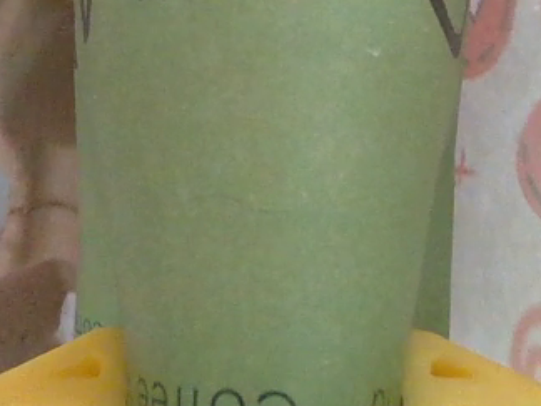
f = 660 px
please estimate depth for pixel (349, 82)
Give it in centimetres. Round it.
It's about 7 centimetres away.
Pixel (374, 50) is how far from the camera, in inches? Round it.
Somewhere near 3 inches.
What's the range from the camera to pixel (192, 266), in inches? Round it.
Maybe 3 inches.
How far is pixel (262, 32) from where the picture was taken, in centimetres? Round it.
It's 6 centimetres away.
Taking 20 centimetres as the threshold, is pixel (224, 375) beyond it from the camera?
no
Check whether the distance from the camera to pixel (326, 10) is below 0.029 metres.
no
